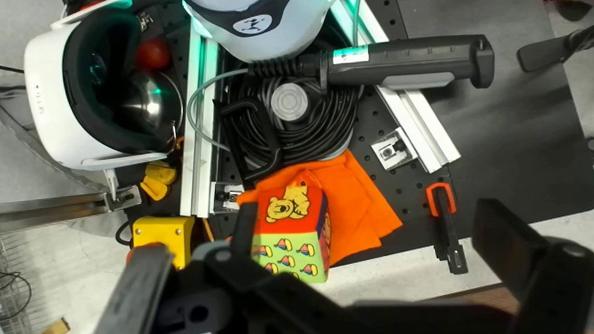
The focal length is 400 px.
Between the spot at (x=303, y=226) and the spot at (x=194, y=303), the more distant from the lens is the spot at (x=303, y=226).
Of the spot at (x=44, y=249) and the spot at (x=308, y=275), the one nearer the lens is the spot at (x=308, y=275).
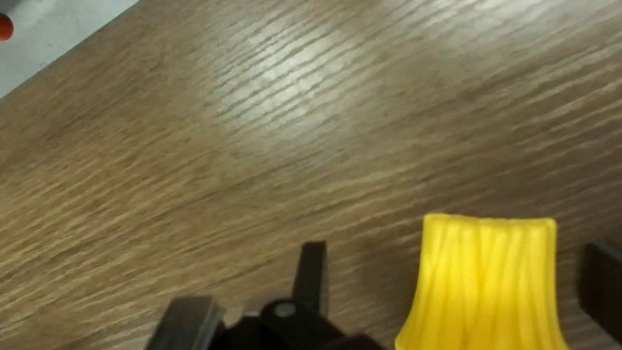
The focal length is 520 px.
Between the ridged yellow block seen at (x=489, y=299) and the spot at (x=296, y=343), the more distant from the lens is the ridged yellow block seen at (x=489, y=299).
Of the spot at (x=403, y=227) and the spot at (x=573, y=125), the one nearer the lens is the spot at (x=573, y=125).
